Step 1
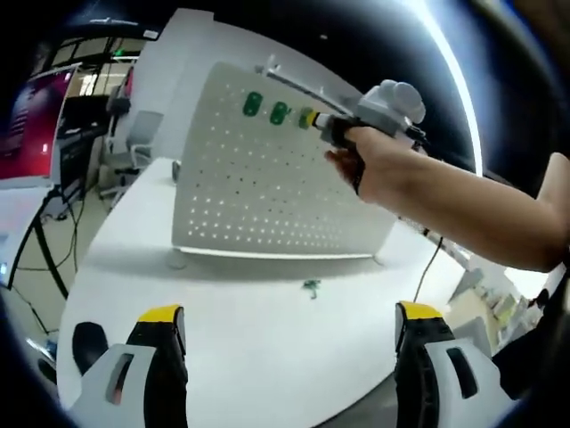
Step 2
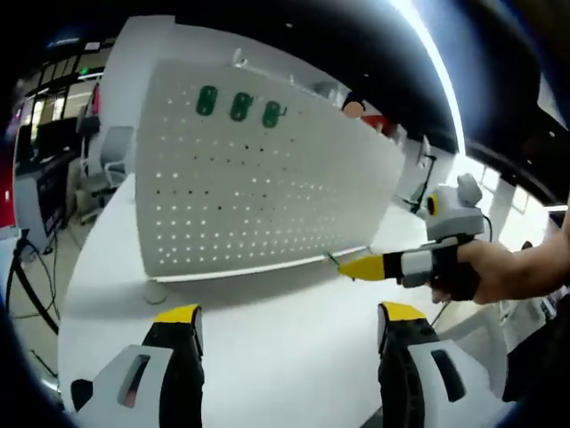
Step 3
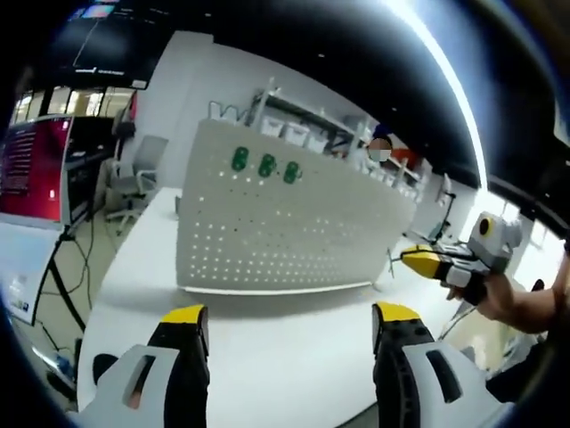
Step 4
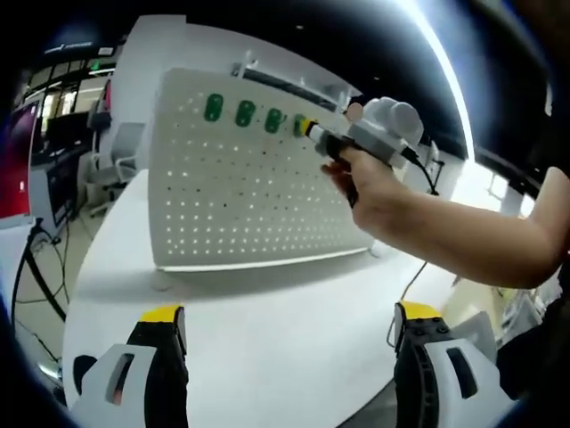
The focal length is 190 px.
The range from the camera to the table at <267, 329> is 28.7 centimetres.
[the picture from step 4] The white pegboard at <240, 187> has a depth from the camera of 32.6 centimetres.
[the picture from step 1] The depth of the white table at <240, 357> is 21.2 centimetres.
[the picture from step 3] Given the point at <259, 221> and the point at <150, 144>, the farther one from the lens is the point at <150, 144>.
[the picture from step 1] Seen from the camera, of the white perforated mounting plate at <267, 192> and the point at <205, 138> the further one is the white perforated mounting plate at <267, 192>.
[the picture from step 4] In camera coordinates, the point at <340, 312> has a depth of 36.4 centimetres.
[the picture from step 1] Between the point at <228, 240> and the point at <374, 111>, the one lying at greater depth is the point at <228, 240>.
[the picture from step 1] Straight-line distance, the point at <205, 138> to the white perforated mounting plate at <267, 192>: 16.1 centimetres.
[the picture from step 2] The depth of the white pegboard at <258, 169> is 30.2 centimetres.
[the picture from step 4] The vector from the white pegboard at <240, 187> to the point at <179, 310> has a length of 26.2 centimetres.
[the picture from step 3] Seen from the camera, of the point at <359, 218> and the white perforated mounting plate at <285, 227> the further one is the point at <359, 218>.
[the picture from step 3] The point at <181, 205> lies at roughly 30.7 centimetres from the camera.
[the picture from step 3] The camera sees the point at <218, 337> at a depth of 30.1 centimetres.
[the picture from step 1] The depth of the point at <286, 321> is 30.4 centimetres.
